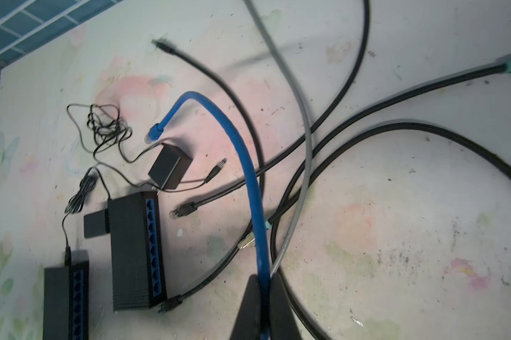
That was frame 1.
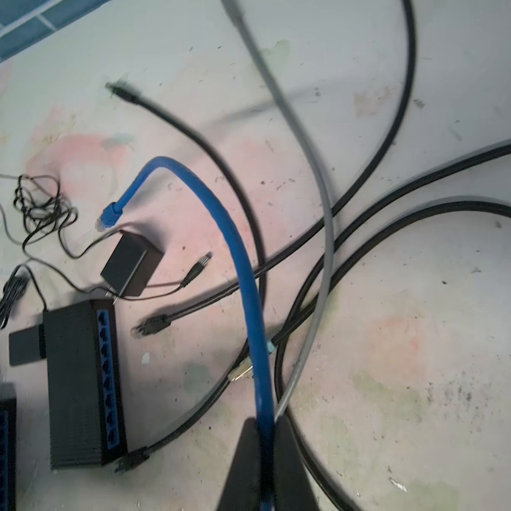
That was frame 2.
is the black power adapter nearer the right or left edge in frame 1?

left

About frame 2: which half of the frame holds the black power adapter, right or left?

left

